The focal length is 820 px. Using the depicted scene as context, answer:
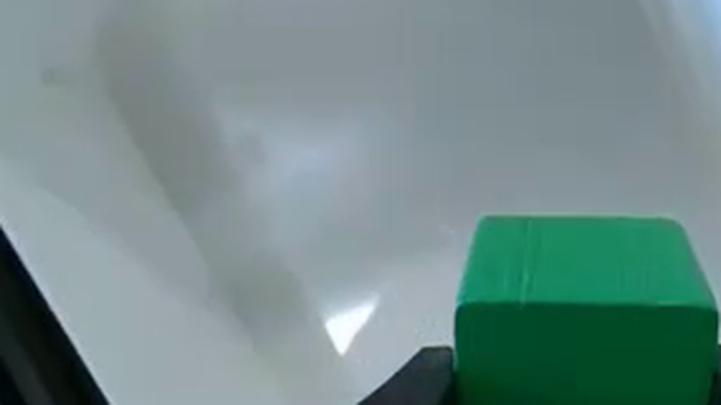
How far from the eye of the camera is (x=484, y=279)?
0.314 feet

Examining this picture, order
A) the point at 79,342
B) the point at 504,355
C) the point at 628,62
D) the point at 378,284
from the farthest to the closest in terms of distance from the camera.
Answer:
the point at 378,284 → the point at 628,62 → the point at 79,342 → the point at 504,355

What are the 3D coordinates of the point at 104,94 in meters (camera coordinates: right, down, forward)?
(-0.060, -0.026, 0.213)

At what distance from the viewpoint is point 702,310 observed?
0.277 ft

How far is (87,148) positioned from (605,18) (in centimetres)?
12.4

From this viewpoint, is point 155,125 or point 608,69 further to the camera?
point 155,125

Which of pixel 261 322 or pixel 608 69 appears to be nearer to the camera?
pixel 608 69

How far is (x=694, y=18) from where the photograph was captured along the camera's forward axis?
0.182 metres

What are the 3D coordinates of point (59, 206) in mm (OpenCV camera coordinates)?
(-60, 1, 179)

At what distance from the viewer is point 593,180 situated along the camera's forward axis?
0.631 feet

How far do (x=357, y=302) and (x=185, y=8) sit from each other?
0.082m

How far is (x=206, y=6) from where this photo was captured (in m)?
0.208

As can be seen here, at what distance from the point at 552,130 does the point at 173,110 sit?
93 millimetres

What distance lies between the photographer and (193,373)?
0.189 m

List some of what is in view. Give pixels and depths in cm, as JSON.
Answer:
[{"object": "white tray", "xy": [269, 165], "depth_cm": 21.0}]

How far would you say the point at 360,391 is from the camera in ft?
0.695

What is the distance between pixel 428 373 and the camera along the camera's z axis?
9.4cm

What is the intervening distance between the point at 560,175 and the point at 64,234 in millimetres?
109
